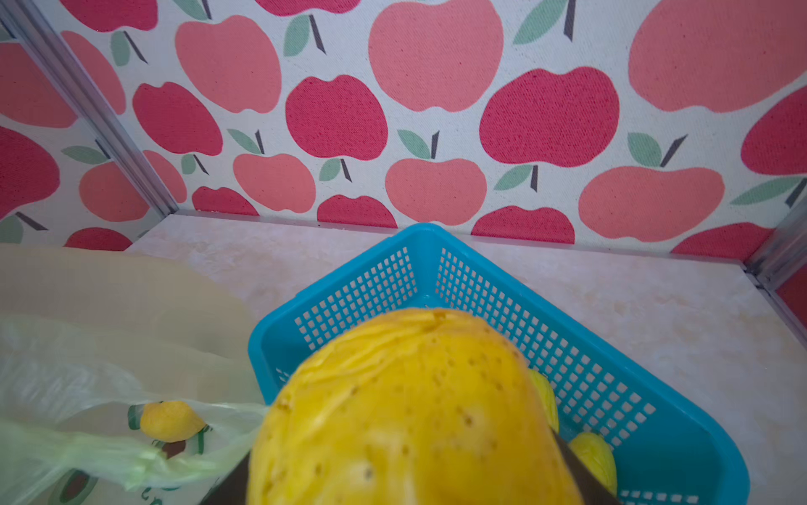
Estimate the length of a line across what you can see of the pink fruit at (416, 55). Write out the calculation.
True span ≈ 18.7 cm
Opposite edges: (369, 55), (501, 55)
Apparent span = 501 - 369 = 132 px
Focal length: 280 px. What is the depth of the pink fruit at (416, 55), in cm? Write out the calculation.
Depth = focal length × true span / apparent span = 280 × 18.7 / 132 = 39.7 cm
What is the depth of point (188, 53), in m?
0.470
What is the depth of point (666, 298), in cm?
40.3
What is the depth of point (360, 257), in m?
0.368
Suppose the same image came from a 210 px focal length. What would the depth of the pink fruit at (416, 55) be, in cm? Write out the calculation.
Depth = focal length × true span / apparent span = 210 × 18.7 / 132 = 29.8 cm
